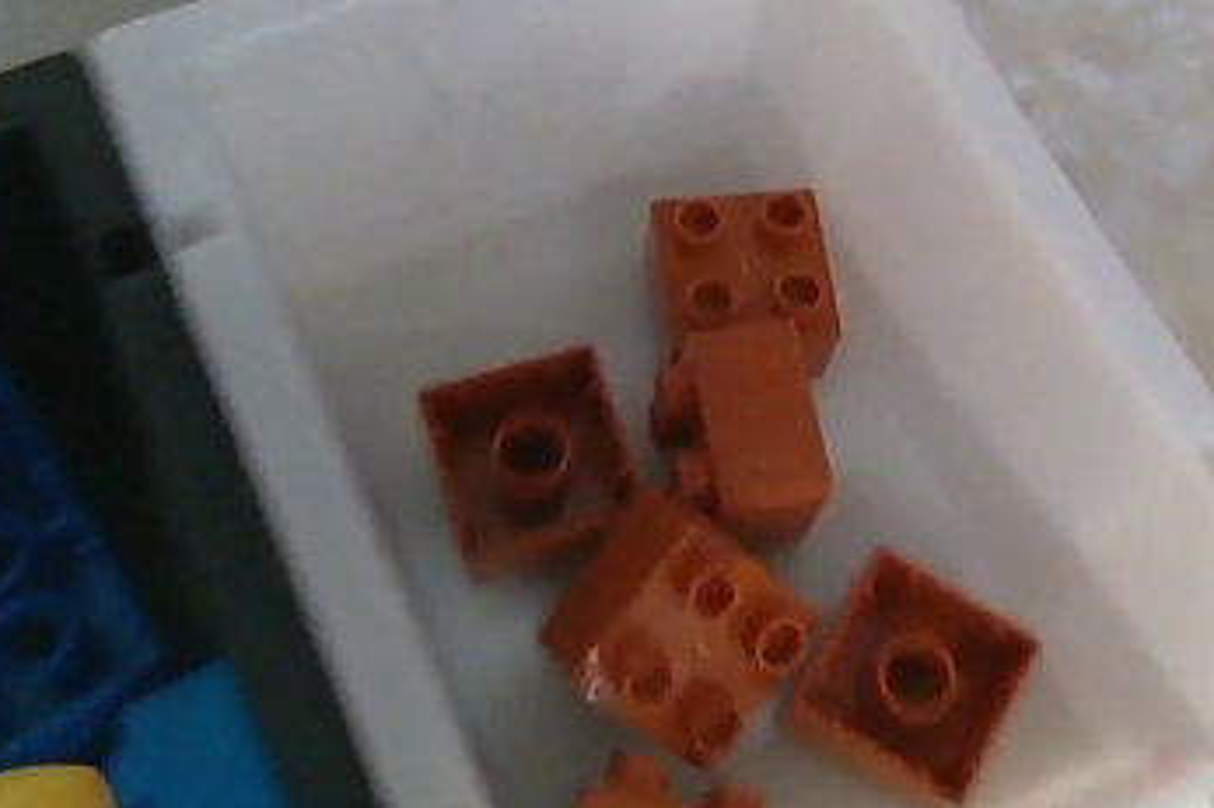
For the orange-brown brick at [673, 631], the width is 3.6 cm.
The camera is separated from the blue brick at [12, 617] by 21.4 cm.
